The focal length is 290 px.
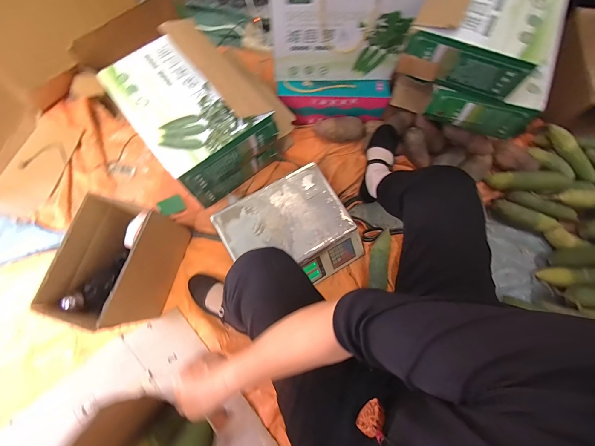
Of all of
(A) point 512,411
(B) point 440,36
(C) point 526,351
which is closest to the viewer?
(A) point 512,411

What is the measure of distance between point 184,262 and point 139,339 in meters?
0.23

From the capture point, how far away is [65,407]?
734 millimetres

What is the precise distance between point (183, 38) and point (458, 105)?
2.353 feet

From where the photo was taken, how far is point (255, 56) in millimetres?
1051

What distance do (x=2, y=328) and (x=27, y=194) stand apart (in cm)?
38.1

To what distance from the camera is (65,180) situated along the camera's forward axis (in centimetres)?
87.8

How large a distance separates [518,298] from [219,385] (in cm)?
89.5

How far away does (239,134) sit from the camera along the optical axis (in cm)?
65.2

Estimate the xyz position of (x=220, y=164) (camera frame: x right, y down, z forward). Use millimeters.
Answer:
(-185, -139, 683)

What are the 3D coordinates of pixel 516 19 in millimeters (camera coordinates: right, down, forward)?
(460, -428, 611)

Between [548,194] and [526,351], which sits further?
[548,194]

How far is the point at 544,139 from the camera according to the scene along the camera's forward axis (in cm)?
97.0

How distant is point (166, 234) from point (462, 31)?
31.48 inches

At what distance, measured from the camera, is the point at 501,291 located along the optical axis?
0.86 metres

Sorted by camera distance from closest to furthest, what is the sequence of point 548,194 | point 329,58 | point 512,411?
point 512,411 < point 329,58 < point 548,194

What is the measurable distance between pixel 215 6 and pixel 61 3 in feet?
1.52

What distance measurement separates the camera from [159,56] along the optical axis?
2.298ft

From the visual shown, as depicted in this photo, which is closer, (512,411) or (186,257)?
(512,411)

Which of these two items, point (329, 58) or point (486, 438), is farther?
point (329, 58)

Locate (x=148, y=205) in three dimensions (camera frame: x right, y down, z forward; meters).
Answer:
(-0.461, -0.054, 0.887)

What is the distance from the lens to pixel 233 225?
0.77 m

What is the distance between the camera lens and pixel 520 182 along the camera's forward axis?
901mm
